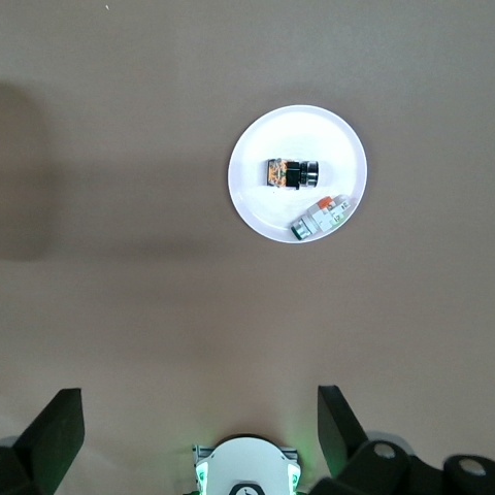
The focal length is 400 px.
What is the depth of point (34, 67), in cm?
51.7
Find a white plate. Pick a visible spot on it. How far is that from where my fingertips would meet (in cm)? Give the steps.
Where the fingertips would meet: at (199, 394), depth ≈ 16.4 cm
White plate: at (302, 133), depth ≈ 52.5 cm
Ahead = object depth - fingertip depth = 52.5 - 16.4 = 36.1 cm
Right of the fingertips ≈ 11.2 cm
Down from the fingertips ≈ -21.2 cm
Distance = √(ahead² + right² + down²) = √(36.1² + 11.2² + (-21.2)²) = 43.3 cm
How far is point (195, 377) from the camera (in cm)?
66.9
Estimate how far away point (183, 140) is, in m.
0.540
